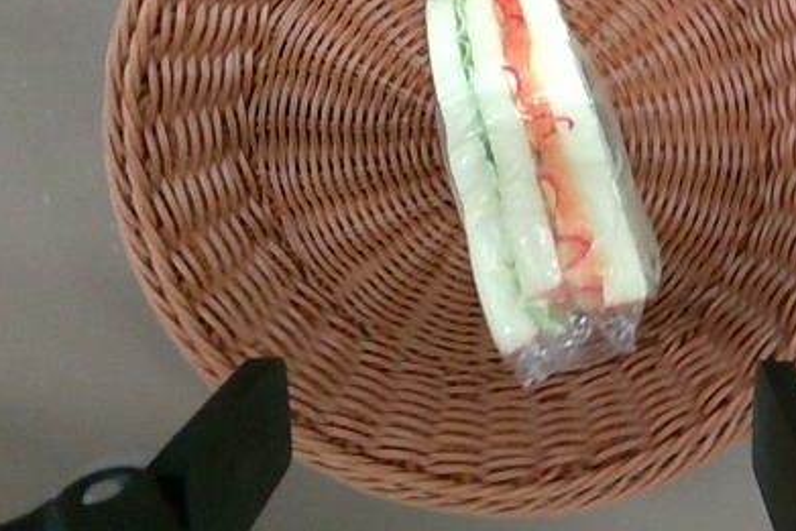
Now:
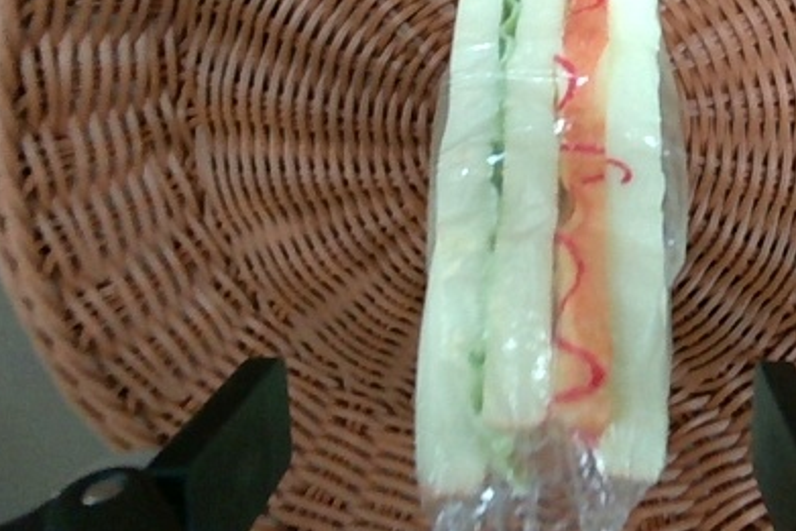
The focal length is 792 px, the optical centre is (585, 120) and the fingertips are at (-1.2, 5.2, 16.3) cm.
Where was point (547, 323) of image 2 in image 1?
[546, 226]
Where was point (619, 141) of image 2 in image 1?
[559, 104]
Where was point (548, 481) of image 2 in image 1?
[575, 316]
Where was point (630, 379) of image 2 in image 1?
[607, 241]
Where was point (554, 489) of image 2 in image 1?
[582, 323]
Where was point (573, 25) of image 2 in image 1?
[507, 43]
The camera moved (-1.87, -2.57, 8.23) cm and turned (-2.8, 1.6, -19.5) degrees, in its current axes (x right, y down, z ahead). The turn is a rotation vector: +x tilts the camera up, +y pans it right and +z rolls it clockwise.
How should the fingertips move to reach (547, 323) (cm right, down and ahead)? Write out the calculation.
In image 1: (546, 226)
Lens distortion: small
Without the rotation = (546, 226) rotated by (2.8, -1.6, 19.5) degrees = (498, 165)
Disparity in y = 165 - 323 = -158 px
Pixels from centre = 165 - 120 = 45 px
Depth = (focal length * move down - pixels from centre * move ahead) / disparity = (792 * (-2.57) - 45 * 8.23) / (-158) = (-2035.44 - 370.35) / (-158) = -2405.79 / (-158) = 15.2 cm
Right of the camera = (x - centre x) * depth / focal length = (547 - 585) * 15.2 / 792 = -0.7 cm
Down from the camera = (y - centre y) * depth / focal length = (323 - 120) * 15.2 / 792 = 3.9 cm
Offset = (right, down, depth) - fingertips = (-0.7, 3.9, 15.2) - (-1.2, 5.2, 16.3) = (0.5, -1.3, -1.1) cm
Would the fingertips close on that exact spot? maybe
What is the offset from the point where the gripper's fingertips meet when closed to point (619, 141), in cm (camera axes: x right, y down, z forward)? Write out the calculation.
In image 1: (559, 104)
Lens distortion: small
Without the rotation = (559, 104) rotated by (2.8, -1.6, 19.5) degrees = (551, 54)
Disparity in y = 54 - 141 = -87 px
Pixels from centre = 54 - 120 = -66 px
Depth = (focal length * move down - pixels from centre * move ahead) / disparity = (792 * (-2.57) - (-66) * 8.23) / (-87) = (-2035.44 - (-543.18)) / (-87) = -1492.26 / (-87) = 17.2 cm
Right of the camera = (x - centre x) * depth / focal length = (619 - 585) * 17.2 / 792 = 0.7 cm
Down from the camera = (y - centre y) * depth / focal length = (141 - 120) * 17.2 / 792 = 0.5 cm
Offset = (right, down, depth) - fingertips = (0.7, 0.5, 17.2) - (-1.2, 5.2, 16.3) = (1.9, -4.7, 0.9) cm
Would the fingertips close on that exact spot? no
